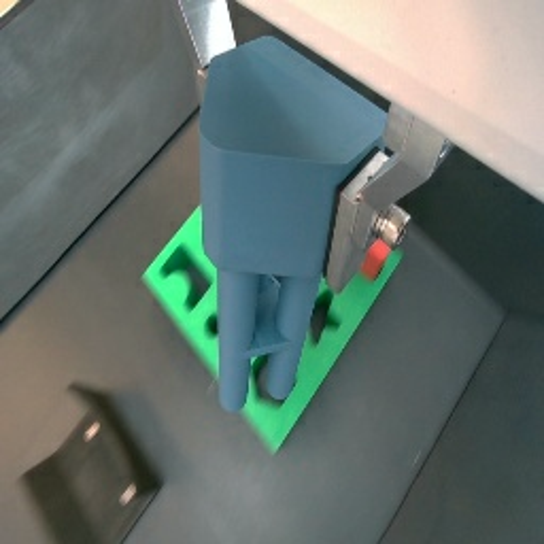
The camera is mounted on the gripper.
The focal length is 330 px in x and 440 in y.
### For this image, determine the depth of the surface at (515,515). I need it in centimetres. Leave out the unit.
30.4

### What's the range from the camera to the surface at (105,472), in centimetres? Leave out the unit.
39.9

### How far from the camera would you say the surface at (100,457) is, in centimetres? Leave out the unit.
40.4

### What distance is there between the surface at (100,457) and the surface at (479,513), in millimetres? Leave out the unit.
419

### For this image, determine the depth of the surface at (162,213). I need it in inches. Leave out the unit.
19.6

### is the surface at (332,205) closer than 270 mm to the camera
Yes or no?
Yes

